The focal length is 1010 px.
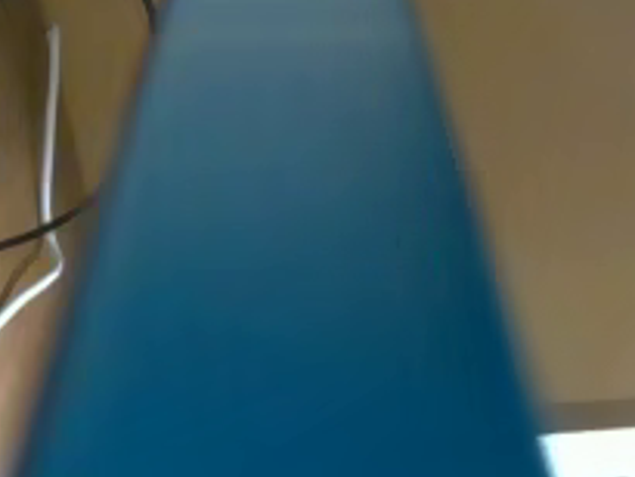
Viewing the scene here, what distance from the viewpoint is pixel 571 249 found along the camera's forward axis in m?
0.970

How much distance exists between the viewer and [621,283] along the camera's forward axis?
984mm

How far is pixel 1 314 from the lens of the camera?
0.718 meters

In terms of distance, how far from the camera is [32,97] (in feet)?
2.783

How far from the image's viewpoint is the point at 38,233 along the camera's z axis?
0.812 metres

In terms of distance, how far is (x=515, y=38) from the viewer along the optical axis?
89.0 centimetres
